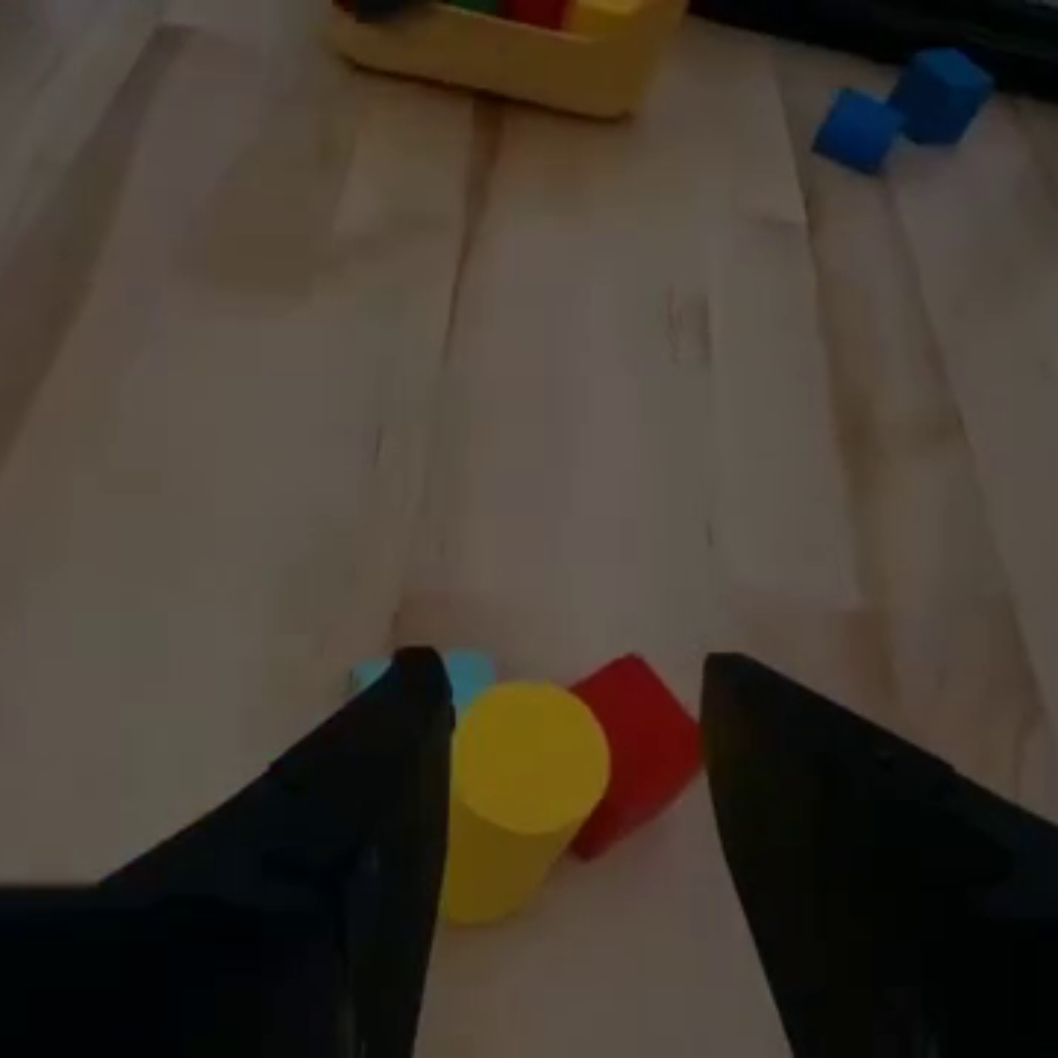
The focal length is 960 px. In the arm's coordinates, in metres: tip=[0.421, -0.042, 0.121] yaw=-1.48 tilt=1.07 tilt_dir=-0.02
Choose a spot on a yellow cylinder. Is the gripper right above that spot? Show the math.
Yellow cylinder: at (512, 780)
Spot straight below the gripper: (448, 990)
Offset right in the picture: about 0.002 m
Offset up in the picture: about 0.017 m
Picture right, in the arm's axes = (cos(yaw), sin(yaw)) = (cos(-1.48), sin(-1.48)) = (0.091, -0.996)
Picture up, in the arm's axes = (-sin(yaw), cos(yaw)) = (0.996, 0.091)
Move = offset right * picture right + offset up * picture up = 0.002 * (0.091, -0.996) + 0.017 * (0.996, 0.091) = (0.017, 0.000) m
New position = tip + move = (0.421, -0.042) + (0.017, 0.000) = (0.438, -0.042) m
Length of the move = sqrt(0.017^2 + 0.000^2) = 0.017 m
Lined up (within 0.02 m)? 0.017 < 0.02, so yes
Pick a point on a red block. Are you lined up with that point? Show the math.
Red block: at (642, 745)
Spot straight below the gripper: (448, 990)
Offset right in the picture: about 0.035 m
Offset up in the picture: about 0.041 m
Picture right, in the arm's axes = (cos(yaw), sin(yaw)) = (cos(-1.48), sin(-1.48)) = (0.091, -0.996)
Picture up, in the arm's axes = (-sin(yaw), cos(yaw)) = (0.996, 0.091)
Move = offset right * picture right + offset up * picture up = 0.035 * (0.091, -0.996) + 0.041 * (0.996, 0.091) = (0.044, -0.031) m
New position = tip + move = (0.421, -0.042) + (0.044, -0.031) = (0.465, -0.073) m
Length of the move = sqrt(0.044^2 + (-0.031)^2) = 0.054 m
Lined up (within 0.02 m)? 0.054 >= 0.02, so no
